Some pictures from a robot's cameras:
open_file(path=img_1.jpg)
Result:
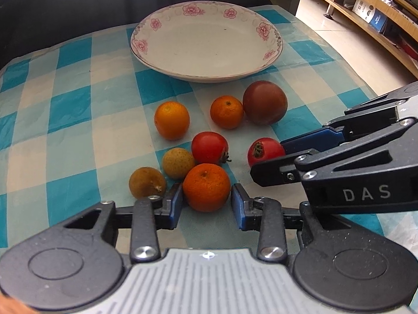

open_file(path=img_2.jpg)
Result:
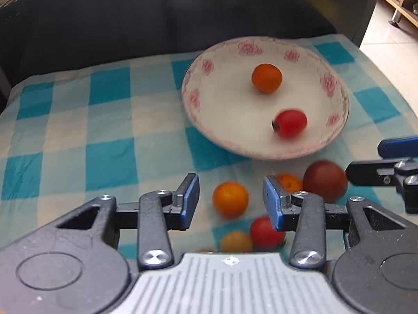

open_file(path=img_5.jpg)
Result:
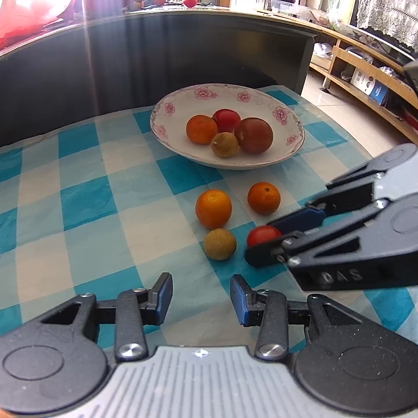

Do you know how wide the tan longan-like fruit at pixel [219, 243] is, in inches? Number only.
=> 1.0
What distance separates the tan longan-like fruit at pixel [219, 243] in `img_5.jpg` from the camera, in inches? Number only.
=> 7.1
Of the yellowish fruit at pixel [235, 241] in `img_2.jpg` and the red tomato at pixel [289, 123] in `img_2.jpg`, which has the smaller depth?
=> yellowish fruit
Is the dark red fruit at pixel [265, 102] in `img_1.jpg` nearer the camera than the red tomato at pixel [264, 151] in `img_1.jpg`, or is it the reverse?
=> red tomato
